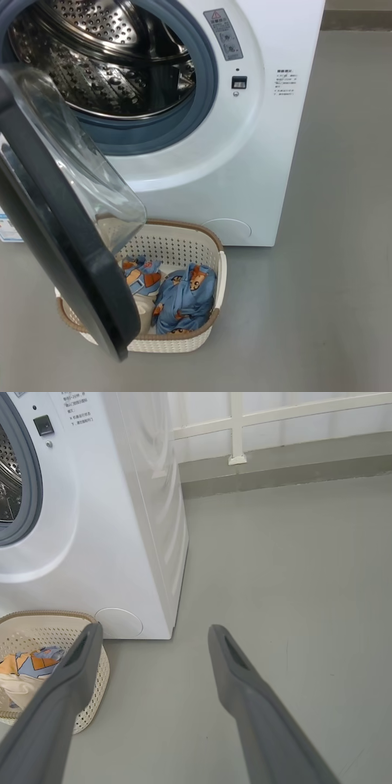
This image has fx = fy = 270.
- Could you work out the distance between the low kerb at pixel 316,463 and point 130,649 (centimeters)? Round it.
- About 89 cm, straight-line.
- Which is the closer of the two, point 156,496 or point 190,484?
- Point 156,496 is nearer the lens.
- depth from camera for the low kerb at pixel 316,463
(Unit: centimeters) Round it.
- The depth is 101 cm.
